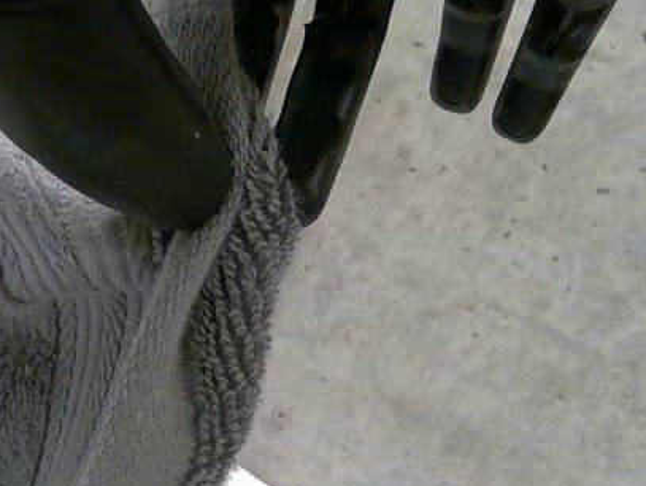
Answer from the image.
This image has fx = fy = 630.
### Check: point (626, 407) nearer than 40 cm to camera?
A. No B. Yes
A.

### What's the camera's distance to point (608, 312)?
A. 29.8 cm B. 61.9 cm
B.

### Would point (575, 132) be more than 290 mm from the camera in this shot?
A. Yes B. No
A.

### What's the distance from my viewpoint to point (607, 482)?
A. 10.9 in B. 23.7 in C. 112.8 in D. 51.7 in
B.

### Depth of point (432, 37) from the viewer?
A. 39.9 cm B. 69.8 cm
B.

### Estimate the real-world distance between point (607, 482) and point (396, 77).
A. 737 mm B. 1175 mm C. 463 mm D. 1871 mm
C.

